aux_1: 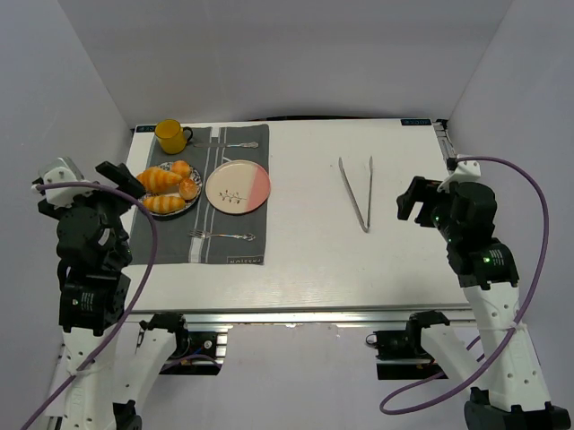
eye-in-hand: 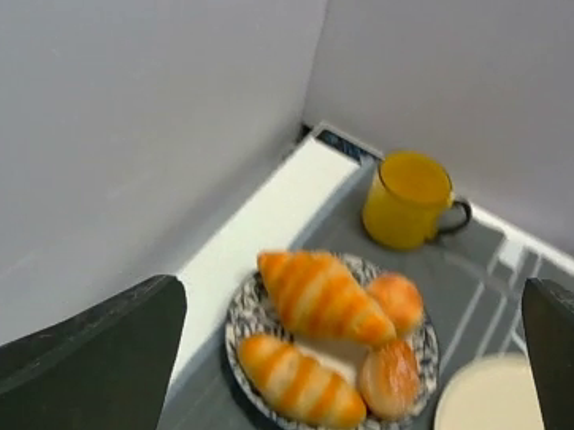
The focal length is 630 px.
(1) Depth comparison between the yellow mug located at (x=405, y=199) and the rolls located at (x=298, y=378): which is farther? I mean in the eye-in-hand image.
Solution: the yellow mug
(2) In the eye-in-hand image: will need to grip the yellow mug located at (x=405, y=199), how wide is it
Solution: About 112mm.
